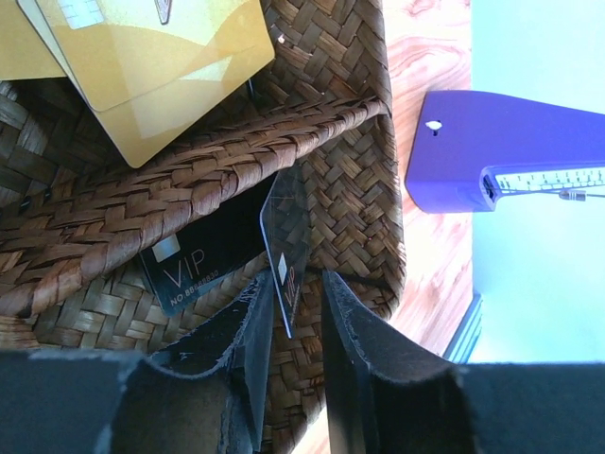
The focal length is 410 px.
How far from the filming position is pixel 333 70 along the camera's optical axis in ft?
0.566

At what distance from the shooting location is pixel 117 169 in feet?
0.456

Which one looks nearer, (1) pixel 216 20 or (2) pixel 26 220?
(2) pixel 26 220

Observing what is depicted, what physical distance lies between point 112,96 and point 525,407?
0.417 ft

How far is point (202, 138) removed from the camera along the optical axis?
14.7 cm

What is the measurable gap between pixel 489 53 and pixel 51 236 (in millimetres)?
582

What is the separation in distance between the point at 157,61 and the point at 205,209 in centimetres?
6.4

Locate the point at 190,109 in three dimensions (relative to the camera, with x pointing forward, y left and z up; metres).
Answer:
(0.144, 0.039, 0.041)

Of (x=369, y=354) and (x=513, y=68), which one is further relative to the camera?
(x=513, y=68)

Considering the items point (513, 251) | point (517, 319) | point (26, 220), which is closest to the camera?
point (26, 220)

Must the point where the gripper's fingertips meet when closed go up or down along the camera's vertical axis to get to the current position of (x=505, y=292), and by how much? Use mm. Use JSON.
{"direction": "down", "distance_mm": 91}

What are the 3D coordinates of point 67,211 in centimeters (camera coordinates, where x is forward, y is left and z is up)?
(10.8, 6.3, 0.4)

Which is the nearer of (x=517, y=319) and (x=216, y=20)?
(x=216, y=20)

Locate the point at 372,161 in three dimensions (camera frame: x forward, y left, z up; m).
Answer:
(0.181, -0.031, 0.029)

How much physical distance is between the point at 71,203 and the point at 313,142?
7.3 centimetres

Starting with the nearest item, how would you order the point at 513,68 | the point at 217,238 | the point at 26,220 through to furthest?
the point at 26,220
the point at 217,238
the point at 513,68

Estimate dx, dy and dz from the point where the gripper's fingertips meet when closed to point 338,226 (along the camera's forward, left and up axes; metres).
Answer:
(0.058, -0.020, 0.019)

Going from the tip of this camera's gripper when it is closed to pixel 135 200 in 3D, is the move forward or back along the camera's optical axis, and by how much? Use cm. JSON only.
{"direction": "back", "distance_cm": 4.5}

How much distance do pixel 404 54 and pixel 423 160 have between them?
0.095m

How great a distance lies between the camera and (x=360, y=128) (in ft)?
0.581

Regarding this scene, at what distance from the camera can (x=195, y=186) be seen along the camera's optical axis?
10.3cm

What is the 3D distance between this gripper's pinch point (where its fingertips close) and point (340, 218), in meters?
0.063

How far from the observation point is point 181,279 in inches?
6.20

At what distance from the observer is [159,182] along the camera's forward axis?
0.372 feet

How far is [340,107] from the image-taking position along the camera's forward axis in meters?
0.160

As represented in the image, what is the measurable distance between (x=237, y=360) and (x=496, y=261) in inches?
26.53

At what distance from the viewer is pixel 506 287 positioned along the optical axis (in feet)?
2.208
